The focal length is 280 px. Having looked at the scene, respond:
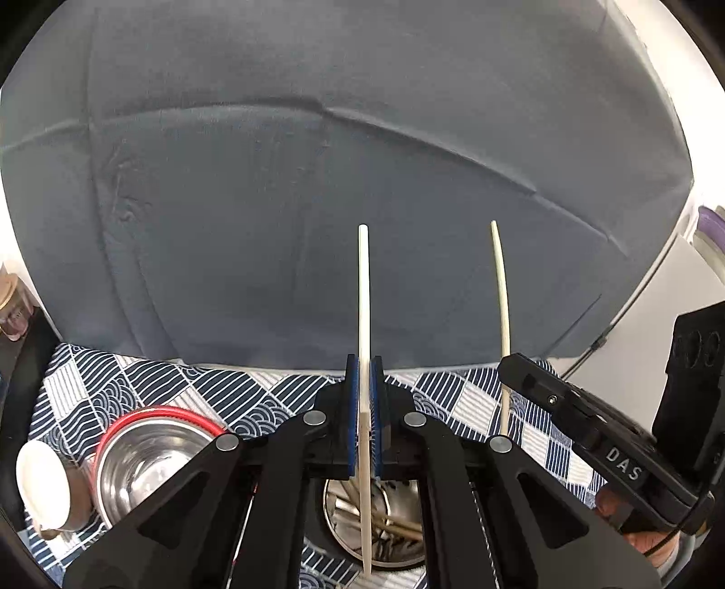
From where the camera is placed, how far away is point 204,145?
5.84 inches

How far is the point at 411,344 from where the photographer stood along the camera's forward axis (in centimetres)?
36.5

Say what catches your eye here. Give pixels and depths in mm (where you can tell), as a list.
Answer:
- blue-and-white patterned cloth (135,385): 258 mm
- metal utensil cup (399,562)
- grey fabric backdrop (316,181): 187 mm
- pale chopstick (363,295)
- white cup (43,480)

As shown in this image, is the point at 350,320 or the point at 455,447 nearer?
the point at 455,447

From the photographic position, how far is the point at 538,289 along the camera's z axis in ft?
1.10

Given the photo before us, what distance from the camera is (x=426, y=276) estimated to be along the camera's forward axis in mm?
276

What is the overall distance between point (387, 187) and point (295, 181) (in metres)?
0.07

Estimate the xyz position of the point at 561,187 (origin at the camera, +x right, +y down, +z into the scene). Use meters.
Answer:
(0.211, -0.113, 0.222)

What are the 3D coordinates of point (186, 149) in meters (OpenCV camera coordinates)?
(-0.122, -0.101, 0.146)

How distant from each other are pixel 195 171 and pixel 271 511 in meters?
0.20

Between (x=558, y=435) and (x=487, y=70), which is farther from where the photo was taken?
(x=558, y=435)

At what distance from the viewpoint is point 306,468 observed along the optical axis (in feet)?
0.20

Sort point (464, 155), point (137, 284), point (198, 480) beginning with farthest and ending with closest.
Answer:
point (137, 284)
point (464, 155)
point (198, 480)

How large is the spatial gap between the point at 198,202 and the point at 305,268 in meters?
0.11

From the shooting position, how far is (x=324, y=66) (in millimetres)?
130

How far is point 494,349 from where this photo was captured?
1.430ft

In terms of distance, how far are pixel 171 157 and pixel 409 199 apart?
18.7 centimetres

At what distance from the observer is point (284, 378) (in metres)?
0.35
